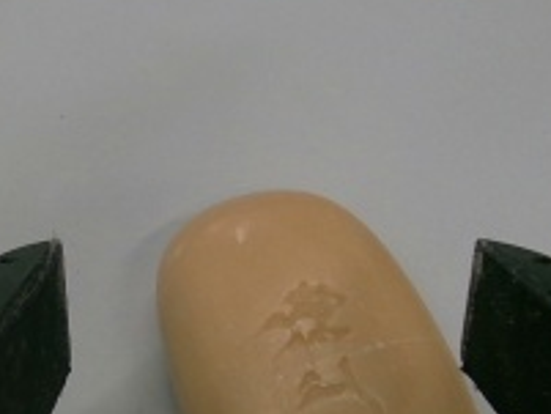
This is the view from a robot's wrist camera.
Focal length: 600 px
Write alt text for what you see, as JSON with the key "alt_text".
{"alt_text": "A rounded orange-tan bar that looks like soap on a plain pale grey surface, between two dark gripper fingers."}

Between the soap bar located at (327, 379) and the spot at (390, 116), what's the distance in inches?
3.9 inches

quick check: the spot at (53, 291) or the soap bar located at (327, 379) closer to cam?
The spot at (53, 291)

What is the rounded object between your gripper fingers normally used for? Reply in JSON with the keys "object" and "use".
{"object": "bar of soap", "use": "washing hands or body"}

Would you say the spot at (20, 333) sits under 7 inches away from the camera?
Yes

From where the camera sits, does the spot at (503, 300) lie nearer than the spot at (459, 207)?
Yes

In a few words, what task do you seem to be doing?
Reaching to grasp a soap bar

